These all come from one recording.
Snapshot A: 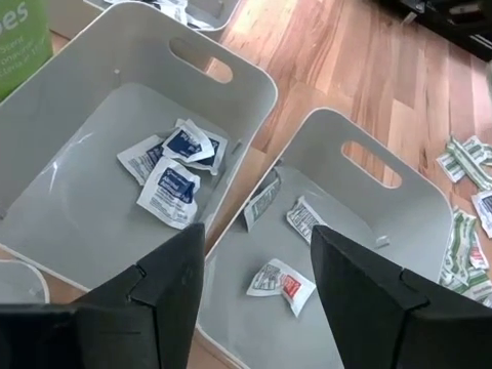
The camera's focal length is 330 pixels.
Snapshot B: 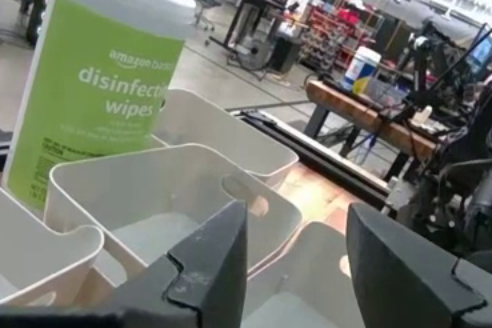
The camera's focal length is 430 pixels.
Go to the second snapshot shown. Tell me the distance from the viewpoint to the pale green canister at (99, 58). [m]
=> 0.305
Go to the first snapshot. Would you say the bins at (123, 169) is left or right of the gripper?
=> left
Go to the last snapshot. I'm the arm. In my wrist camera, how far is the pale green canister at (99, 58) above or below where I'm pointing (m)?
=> 0.015 up
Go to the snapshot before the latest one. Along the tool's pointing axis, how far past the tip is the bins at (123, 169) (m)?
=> 0.163
